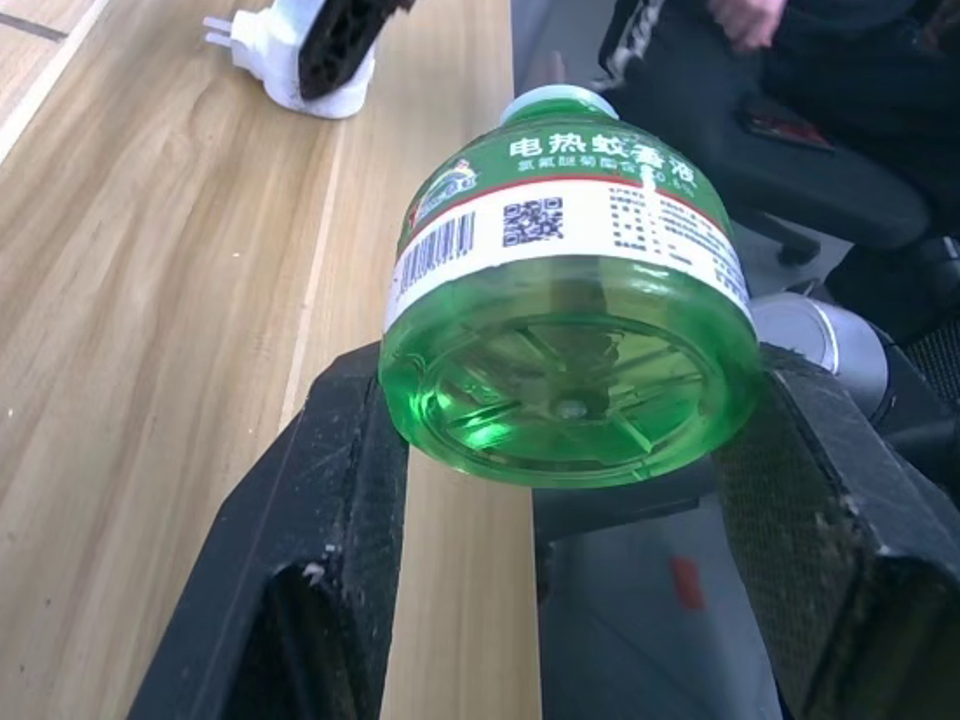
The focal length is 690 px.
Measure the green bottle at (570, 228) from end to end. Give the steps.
Real span ≈ 5.7 cm
Opposite edges: (570, 86), (570, 485)
Apparent span = 485 - 86 = 399 px
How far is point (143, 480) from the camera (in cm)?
22.8
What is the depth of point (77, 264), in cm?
27.0
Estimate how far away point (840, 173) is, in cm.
91.1
